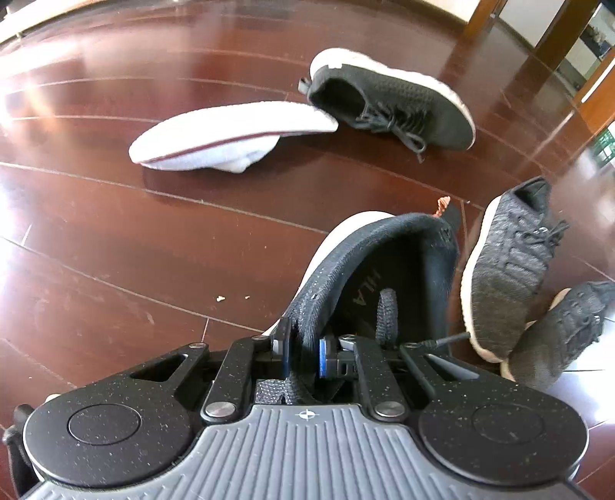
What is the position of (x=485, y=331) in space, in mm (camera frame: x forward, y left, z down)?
(257, -189, 77)

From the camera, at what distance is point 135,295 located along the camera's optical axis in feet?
0.791

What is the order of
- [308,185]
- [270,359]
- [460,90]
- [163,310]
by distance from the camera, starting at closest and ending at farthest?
[270,359] < [163,310] < [308,185] < [460,90]

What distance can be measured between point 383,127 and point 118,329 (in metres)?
0.404

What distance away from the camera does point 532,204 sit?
291 millimetres

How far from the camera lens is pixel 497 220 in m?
0.293

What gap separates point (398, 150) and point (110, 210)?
0.385m

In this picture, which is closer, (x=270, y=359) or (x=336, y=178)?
(x=270, y=359)

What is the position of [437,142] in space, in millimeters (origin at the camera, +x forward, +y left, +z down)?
(374, -194, -175)

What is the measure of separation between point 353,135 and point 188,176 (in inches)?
8.94

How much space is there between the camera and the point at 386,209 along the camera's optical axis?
329 millimetres

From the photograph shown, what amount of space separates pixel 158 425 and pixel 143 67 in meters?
0.588

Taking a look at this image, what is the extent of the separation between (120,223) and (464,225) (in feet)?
1.396

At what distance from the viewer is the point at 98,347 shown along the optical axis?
213 mm

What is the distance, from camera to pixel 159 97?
351mm

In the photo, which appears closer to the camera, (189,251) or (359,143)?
(189,251)

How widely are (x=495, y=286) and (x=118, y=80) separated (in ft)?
2.170

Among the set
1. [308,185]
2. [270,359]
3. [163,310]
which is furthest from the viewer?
[308,185]

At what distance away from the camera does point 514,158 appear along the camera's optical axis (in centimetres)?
45.6

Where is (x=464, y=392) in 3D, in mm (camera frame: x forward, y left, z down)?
(63, -42, 36)

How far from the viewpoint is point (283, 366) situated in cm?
9.4

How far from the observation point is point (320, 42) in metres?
0.494
